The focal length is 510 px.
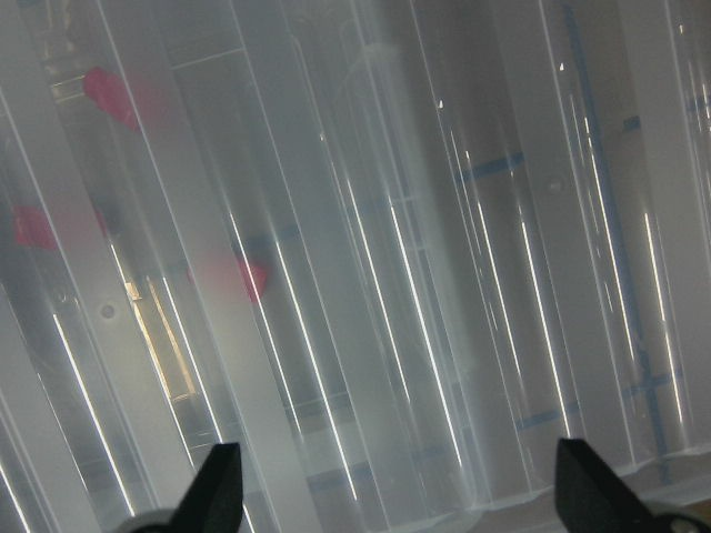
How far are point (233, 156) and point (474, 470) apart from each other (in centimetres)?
36.6

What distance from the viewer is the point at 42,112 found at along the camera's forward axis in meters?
0.42

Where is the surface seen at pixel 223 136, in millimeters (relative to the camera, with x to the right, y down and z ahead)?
(-115, -106, 428)

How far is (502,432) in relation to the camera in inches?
19.19

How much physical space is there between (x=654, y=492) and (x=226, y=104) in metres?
0.55

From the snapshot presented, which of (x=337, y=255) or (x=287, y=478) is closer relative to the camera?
(x=337, y=255)

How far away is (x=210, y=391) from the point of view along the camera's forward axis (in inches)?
18.12

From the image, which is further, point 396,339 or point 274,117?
point 396,339

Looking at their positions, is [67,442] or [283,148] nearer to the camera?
[283,148]

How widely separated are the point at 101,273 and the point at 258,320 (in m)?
0.14

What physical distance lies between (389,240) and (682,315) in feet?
0.94

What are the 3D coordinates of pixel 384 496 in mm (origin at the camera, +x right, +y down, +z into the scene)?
(22, 223, 490)

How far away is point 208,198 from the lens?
0.43 m

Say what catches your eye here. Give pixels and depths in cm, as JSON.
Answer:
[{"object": "lid", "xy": [389, 279], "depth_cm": 45.7}]

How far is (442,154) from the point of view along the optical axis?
1.453 feet

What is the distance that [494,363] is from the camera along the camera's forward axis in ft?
1.56

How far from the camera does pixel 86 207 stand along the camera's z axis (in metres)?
0.43

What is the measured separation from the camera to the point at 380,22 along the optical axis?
1.386 feet
